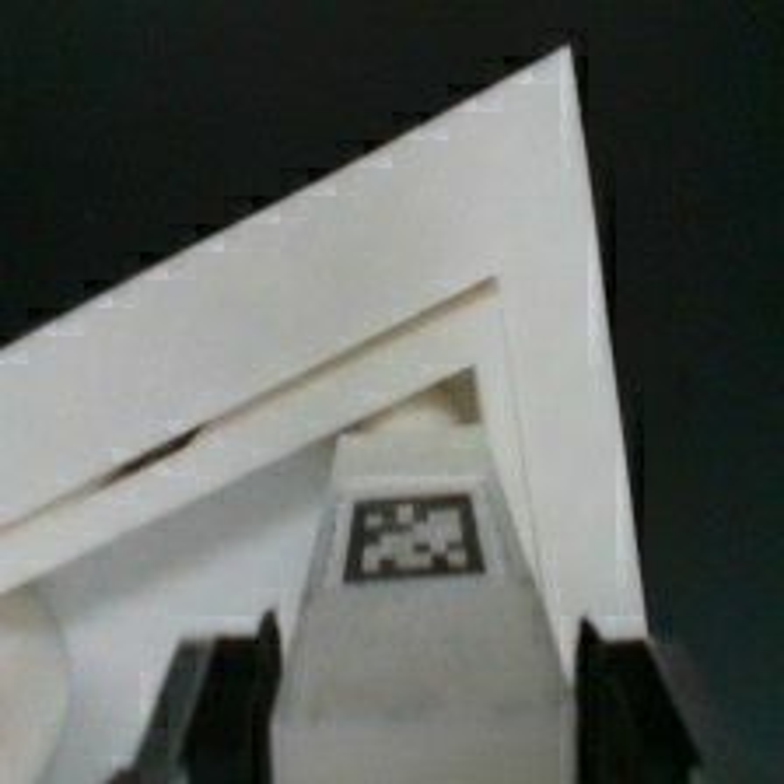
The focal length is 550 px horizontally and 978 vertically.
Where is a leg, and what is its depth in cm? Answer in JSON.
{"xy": [421, 614], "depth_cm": 6.7}
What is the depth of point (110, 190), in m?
0.14
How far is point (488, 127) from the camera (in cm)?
11.2
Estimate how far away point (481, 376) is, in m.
0.12
